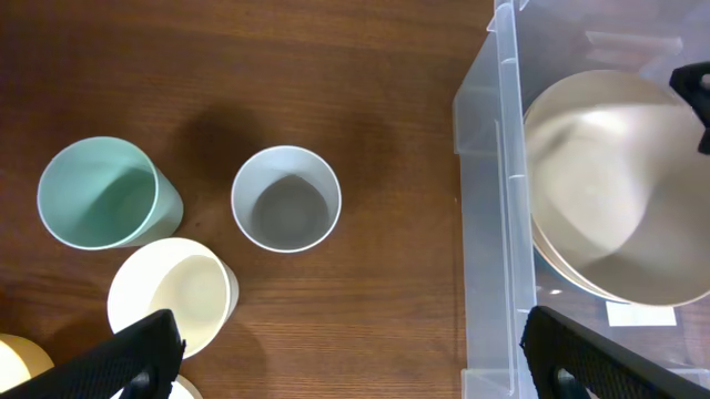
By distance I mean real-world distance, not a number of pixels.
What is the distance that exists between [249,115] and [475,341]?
294 millimetres

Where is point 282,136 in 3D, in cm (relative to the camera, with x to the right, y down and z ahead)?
(-7.2, -6.2, 35.2)

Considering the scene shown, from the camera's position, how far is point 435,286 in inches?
13.22

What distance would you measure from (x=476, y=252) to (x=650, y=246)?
169 mm

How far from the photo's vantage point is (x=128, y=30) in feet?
1.184

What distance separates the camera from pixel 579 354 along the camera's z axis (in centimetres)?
7.3

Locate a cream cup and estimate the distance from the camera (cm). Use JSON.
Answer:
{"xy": [172, 290], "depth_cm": 29.8}

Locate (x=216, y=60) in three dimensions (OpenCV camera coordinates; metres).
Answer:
(-0.141, -0.142, 0.363)

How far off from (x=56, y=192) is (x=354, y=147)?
239 mm

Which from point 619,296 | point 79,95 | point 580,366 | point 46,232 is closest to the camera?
point 580,366

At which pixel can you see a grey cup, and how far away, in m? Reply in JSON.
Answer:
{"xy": [286, 200], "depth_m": 0.334}

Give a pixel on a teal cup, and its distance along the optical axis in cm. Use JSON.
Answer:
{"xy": [98, 194], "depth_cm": 29.2}

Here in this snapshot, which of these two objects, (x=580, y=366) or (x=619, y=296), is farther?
(x=619, y=296)

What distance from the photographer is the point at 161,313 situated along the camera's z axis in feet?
0.293

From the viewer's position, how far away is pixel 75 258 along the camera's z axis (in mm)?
308

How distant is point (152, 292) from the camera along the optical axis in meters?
0.275

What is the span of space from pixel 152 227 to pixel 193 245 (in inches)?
1.64

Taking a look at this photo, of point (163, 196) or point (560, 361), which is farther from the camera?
point (163, 196)

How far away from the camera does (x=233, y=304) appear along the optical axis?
0.959ft

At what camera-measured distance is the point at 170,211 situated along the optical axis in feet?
0.944
